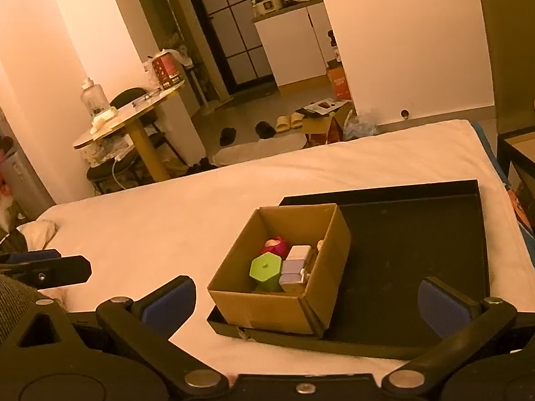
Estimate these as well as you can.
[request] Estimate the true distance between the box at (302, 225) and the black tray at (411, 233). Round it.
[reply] The distance is about 19cm.
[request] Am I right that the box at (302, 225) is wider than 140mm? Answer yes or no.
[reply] yes
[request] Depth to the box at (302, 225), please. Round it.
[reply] I'd estimate 61cm.
